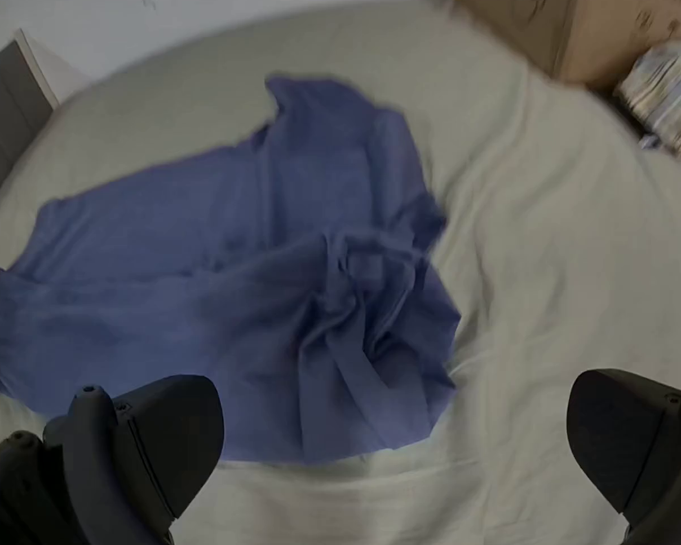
Measured in 3D, the distance from point (464, 323) to point (649, 74) is 17.8 inches.
Point (141, 187) lies at roughly 14.8 inches from the camera.
In this image, the depth of point (384, 465) is roughly 7.5 inches.
Point (649, 74) has a depth from the camera of 9.3 inches.
